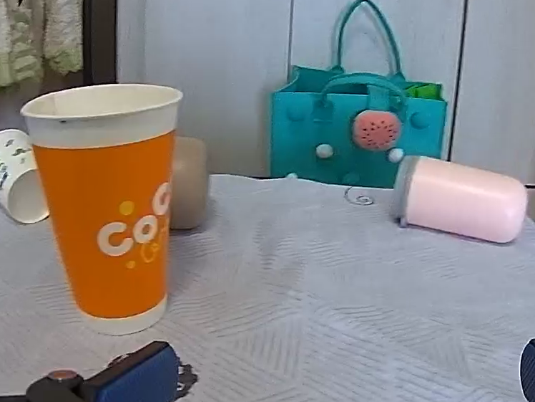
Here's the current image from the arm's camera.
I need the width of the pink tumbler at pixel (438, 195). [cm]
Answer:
5.8 centimeters
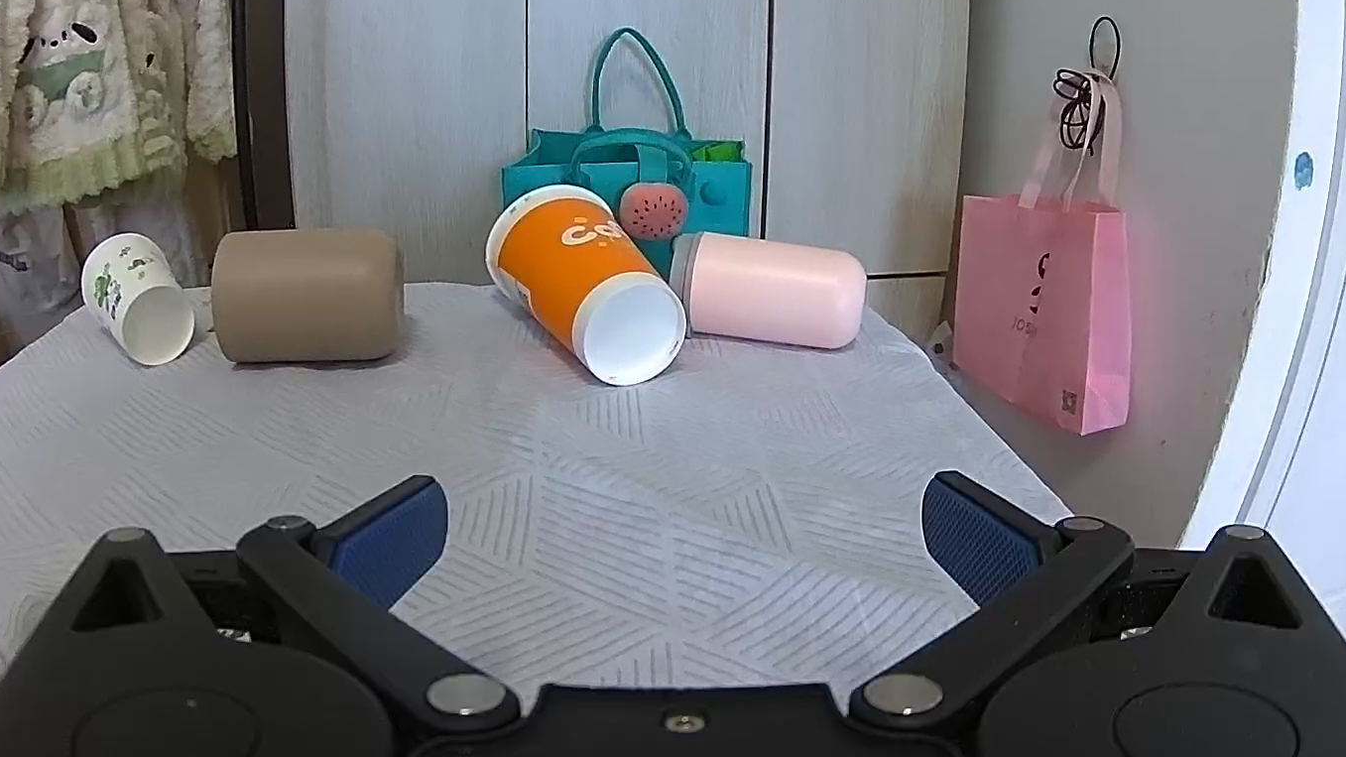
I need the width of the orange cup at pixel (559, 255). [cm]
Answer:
6.7 centimeters
